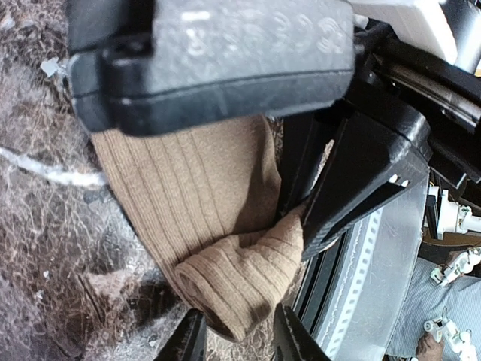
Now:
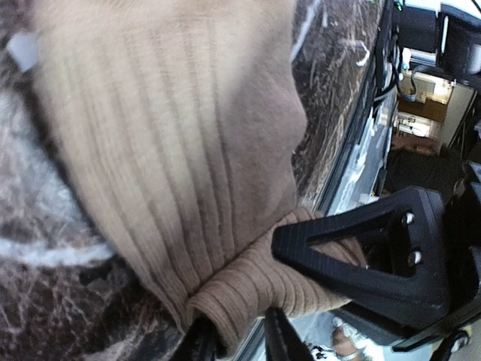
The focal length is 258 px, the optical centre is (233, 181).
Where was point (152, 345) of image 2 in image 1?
[156, 287]
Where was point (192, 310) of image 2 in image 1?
moved
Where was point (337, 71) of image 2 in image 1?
hidden
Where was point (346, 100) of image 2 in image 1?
hidden
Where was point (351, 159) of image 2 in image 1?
hidden
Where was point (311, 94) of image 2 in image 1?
hidden
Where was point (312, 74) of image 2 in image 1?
hidden
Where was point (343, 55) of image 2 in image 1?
hidden
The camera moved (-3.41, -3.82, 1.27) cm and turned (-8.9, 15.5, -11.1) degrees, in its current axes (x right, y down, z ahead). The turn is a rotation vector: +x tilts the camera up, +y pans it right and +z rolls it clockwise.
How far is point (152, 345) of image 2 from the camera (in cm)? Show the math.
In image 1: (156, 287)
Lens distortion: too large to triangulate
Depth ≈ 7.5 cm
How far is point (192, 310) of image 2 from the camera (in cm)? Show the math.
In image 1: it moved, so can't triangulate
Depth ≈ 7.4 cm
